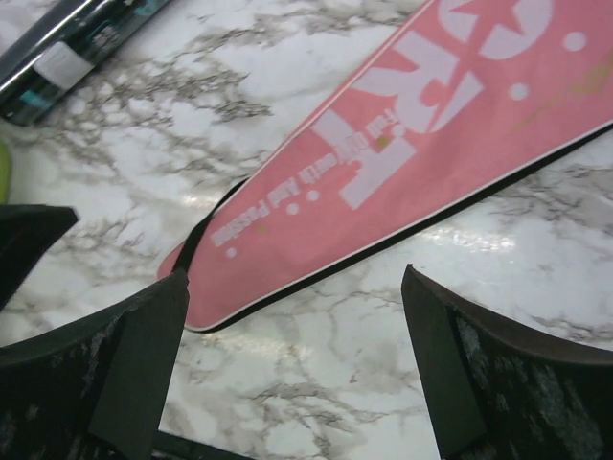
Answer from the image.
Counting only the direction the gripper points, the black strap at (184,261) is ahead of the jaw tips by 15 cm.
In the left-right direction, the black strap at (184,261) is displaced from the claw by 12 cm to the left.
The bag at (484,90) is located 31 cm from the end effector's fingertips.
